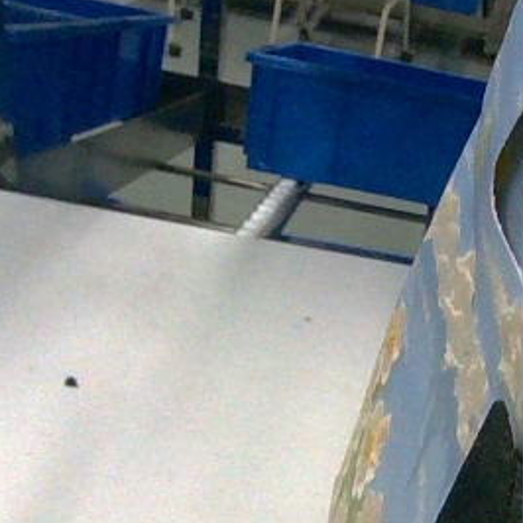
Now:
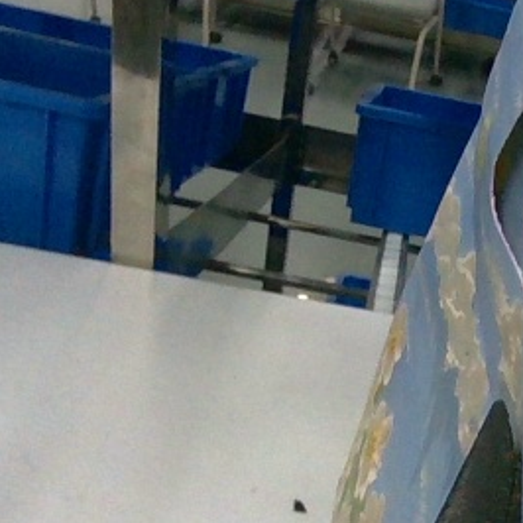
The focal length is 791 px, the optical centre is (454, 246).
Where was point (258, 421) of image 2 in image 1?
[57, 314]
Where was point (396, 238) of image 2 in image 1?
[288, 184]
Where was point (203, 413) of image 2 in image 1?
[5, 306]
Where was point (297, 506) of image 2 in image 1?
[71, 382]
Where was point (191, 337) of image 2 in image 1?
[14, 244]
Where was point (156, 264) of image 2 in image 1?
out of view
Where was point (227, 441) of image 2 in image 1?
[20, 329]
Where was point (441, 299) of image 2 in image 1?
moved
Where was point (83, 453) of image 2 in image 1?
out of view
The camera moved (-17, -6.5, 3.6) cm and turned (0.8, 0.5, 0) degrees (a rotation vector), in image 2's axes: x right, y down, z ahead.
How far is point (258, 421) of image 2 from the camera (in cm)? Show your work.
Same point in image 1: (57, 314)
Lens distortion: small
With the camera's turn undone = (57, 314) rotated by (-0.8, -0.5, 0) degrees = (48, 325)
Disparity in x = 48 − 258 = -210 px
Pixels from centre = 48 − 454 = -406 px
Depth = (focal length × move right − pixels from centre × move ahead) ÷ disparity = (791 × (-17) − (-406) × 3.6) ÷ (-210) = (-13447 − (-1461.6)) ÷ (-210) = -11985.4 ÷ (-210) = 57.1 cm
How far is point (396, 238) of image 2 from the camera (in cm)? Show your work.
Same point in image 1: (288, 184)
Lens distortion: small
With the camera's turn undone = (288, 184) rotated by (-0.8, -0.5, 0) degrees = (281, 195)
Disparity in x = 281 − 396 = -115 px
Pixels from centre = 281 − 454 = -173 px
Depth = (focal length × move right − pixels from centre × move ahead) ÷ disparity = (791 × (-17) − (-173) × 3.6) ÷ (-115) = (-13447 − (-622.8)) ÷ (-115) = -12824.2 ÷ (-115) = 111.5 cm
